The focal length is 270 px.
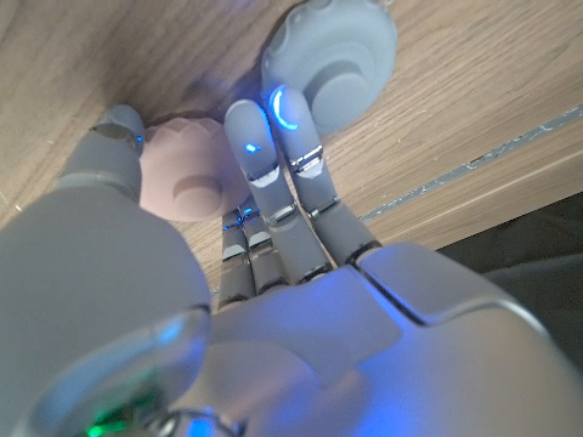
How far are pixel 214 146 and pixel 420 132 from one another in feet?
0.480

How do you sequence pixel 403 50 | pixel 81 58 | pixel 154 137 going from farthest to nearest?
pixel 403 50 → pixel 154 137 → pixel 81 58

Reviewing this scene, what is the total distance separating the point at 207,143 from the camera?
12.7 centimetres

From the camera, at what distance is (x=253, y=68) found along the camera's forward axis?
122 millimetres

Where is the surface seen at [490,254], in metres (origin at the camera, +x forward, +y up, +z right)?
(0.460, -0.053, 0.309)

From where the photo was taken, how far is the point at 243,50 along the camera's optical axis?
0.114 metres

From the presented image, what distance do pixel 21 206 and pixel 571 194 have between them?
619 millimetres

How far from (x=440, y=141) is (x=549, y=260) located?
0.349 metres

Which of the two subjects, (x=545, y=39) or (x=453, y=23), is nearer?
(x=453, y=23)

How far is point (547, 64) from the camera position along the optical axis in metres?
0.181

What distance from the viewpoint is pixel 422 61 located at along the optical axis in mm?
149

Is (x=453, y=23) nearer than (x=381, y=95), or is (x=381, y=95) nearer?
(x=453, y=23)

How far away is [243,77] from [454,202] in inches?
11.49

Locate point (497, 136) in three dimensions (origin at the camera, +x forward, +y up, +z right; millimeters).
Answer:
(232, 59, 160)

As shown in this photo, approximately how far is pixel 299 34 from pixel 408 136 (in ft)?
0.400

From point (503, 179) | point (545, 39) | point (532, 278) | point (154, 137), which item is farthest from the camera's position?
point (532, 278)

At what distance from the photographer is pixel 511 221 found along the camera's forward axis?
18.08 inches

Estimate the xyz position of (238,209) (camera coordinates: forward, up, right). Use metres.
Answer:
(0.161, 0.005, -0.033)

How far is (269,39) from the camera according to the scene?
11.4 cm

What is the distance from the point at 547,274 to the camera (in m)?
0.422

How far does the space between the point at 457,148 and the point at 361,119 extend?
0.107 m

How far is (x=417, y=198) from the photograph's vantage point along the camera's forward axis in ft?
0.952

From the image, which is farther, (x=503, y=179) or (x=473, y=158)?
(x=503, y=179)
